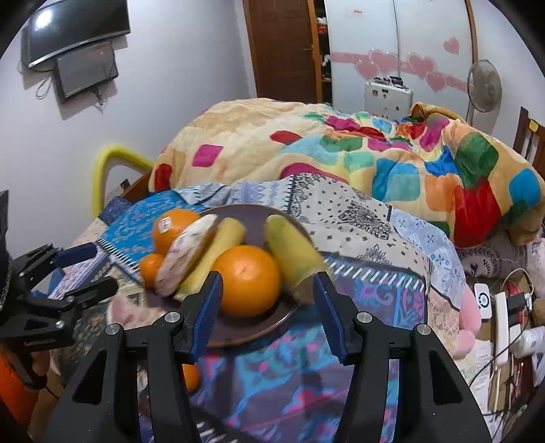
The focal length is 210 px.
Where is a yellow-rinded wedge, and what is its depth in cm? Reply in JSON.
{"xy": [298, 259], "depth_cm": 16.1}
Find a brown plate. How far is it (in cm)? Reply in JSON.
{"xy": [230, 331], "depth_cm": 16.3}
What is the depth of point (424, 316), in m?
0.152
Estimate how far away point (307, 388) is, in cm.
13.0
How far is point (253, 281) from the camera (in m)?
0.160
